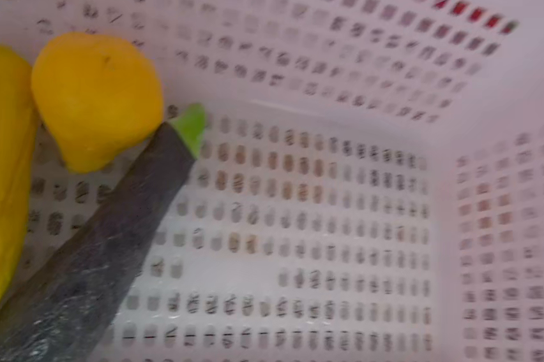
Give your best guess for how wide the round yellow-orange fruit at (98, 95) is. Give it in centimeters. Return JSON. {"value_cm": 5.2}
What is the distance between the camera and the round yellow-orange fruit at (98, 95) (centimeters)? Return JSON. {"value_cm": 18.4}
